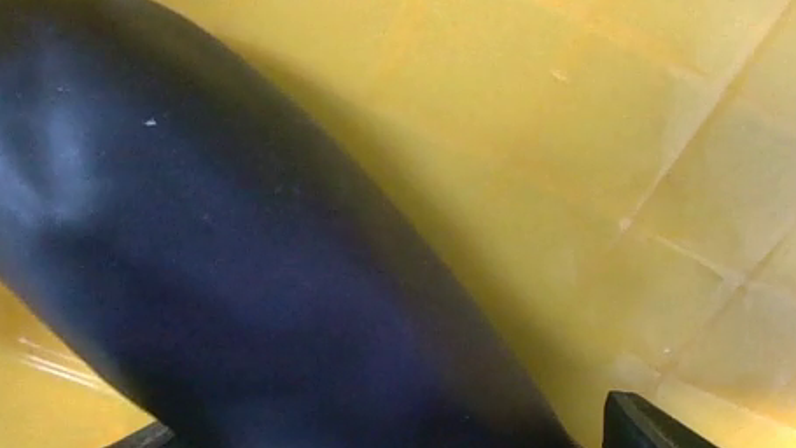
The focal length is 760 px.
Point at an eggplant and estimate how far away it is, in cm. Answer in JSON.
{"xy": [139, 184], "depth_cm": 8.8}
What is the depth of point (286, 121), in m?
0.103
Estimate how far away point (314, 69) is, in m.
0.124
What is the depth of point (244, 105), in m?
0.097
